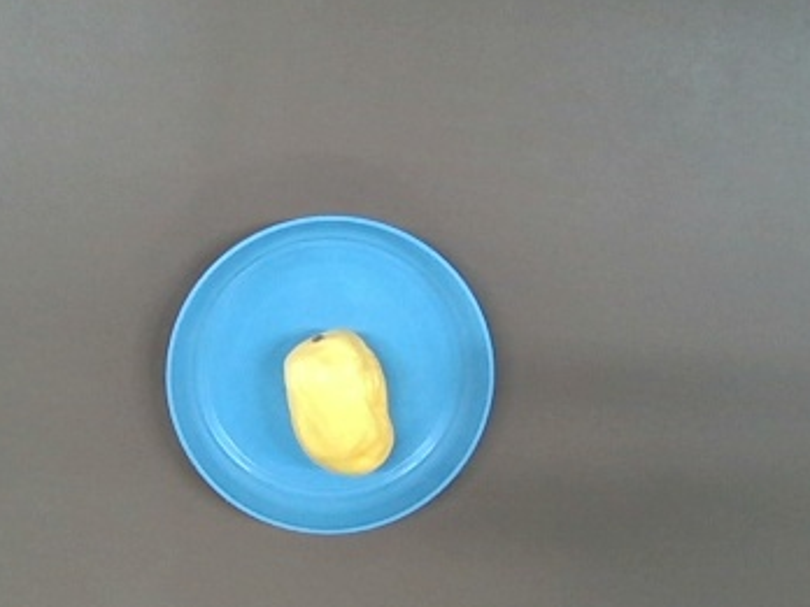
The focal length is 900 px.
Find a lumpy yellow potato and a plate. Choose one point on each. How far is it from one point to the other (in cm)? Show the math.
Lumpy yellow potato: at (334, 368), depth ≈ 51.9 cm
Plate: at (306, 275), depth ≈ 54.5 cm
Offset in the image plane ≈ 5.8 cm
Depth offset = 54.5 - 51.9 = 2.6 cm
Straight-line distance = √(offset in the image plane² + depth offset²) = √(5.8² + 2.6²) = 6.4 cm
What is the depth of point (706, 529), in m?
0.588
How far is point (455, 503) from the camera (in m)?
0.581
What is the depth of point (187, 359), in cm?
54.5
